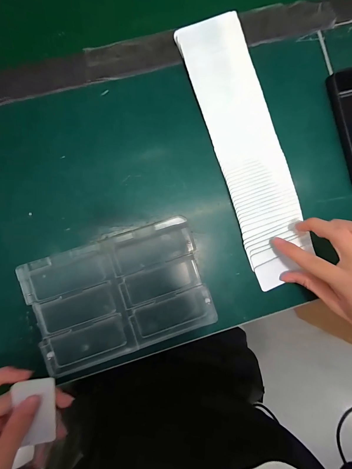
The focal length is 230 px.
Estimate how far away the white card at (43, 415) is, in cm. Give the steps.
Endpoints: (33, 379), (33, 446)
Real size ≈ 6.7 cm
Apparent size = 446 - 379 = 67 px
Distance from the camera = focal length · real size / apparent size = 230 · 6.7 / 67 = 23.0 cm
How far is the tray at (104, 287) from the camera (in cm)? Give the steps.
Endpoints: (25, 301), (195, 245)
Real size ≈ 21.4 cm
Apparent size = √((195 - 25)² + (301 - 245)²) = 179 px
Distance from the camera = focal length · real size / apparent size = 230 · 21.4 / 179 = 27.5 cm
